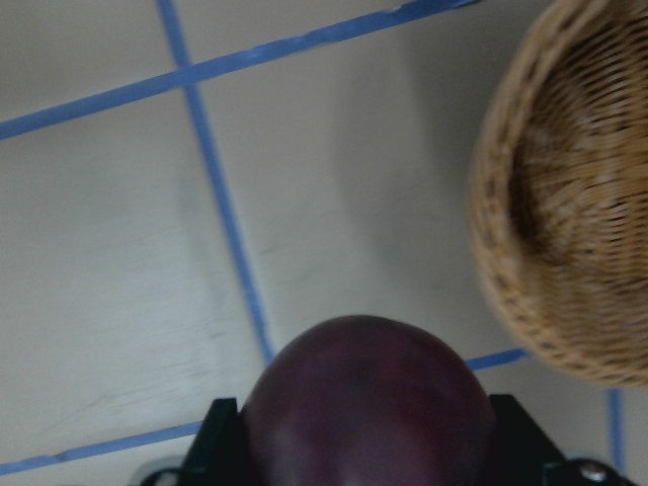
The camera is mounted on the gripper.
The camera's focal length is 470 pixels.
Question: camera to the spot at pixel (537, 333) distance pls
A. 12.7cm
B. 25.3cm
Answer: B

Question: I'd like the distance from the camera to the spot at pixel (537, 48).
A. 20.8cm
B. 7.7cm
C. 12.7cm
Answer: A

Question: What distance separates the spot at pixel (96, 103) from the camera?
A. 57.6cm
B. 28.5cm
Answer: B

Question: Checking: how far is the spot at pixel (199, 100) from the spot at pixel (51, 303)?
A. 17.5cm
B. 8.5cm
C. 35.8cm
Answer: A

